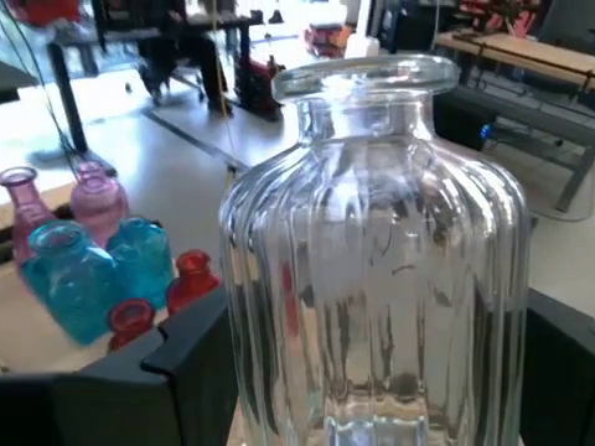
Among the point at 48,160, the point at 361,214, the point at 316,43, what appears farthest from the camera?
the point at 316,43

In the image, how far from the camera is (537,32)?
306.9 cm

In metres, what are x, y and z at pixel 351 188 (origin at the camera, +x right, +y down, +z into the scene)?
(0.010, -0.006, 0.073)

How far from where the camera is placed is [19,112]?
305.4 cm

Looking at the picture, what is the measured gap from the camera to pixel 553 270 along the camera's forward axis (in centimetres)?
208.3

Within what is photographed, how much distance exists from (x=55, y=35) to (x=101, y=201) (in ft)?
6.84

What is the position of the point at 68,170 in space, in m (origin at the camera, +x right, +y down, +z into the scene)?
(-1.374, -0.318, 2.509)

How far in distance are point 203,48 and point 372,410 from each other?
2.96 meters

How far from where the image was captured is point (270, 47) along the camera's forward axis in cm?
377.5

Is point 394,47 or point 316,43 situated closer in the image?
point 394,47

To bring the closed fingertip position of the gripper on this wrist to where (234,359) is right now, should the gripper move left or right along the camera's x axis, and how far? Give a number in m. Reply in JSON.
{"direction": "left", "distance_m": 0.032}

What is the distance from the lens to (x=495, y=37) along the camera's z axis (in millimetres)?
2754

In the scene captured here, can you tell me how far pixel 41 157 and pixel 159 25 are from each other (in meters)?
1.13

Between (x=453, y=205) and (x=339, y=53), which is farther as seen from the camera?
(x=339, y=53)

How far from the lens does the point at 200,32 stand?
8.077ft

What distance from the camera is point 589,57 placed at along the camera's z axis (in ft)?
8.13

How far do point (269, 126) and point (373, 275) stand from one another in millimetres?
3297

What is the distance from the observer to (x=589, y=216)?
8.403 feet

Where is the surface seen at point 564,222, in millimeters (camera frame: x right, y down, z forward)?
(1735, -4, 2472)

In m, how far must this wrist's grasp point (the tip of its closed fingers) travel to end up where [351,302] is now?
0.04

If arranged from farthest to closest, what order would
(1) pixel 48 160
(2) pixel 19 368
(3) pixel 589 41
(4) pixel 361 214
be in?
1. (3) pixel 589 41
2. (1) pixel 48 160
3. (2) pixel 19 368
4. (4) pixel 361 214

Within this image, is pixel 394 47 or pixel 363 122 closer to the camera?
pixel 363 122

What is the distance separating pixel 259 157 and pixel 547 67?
6.308 feet

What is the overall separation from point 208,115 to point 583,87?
264.1 cm

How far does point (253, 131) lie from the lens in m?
3.17

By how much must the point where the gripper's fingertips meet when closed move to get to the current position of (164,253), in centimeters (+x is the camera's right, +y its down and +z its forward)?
(-16.0, 1.4, 33.1)

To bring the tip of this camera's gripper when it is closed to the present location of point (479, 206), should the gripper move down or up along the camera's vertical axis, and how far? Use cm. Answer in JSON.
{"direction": "up", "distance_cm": 2.2}
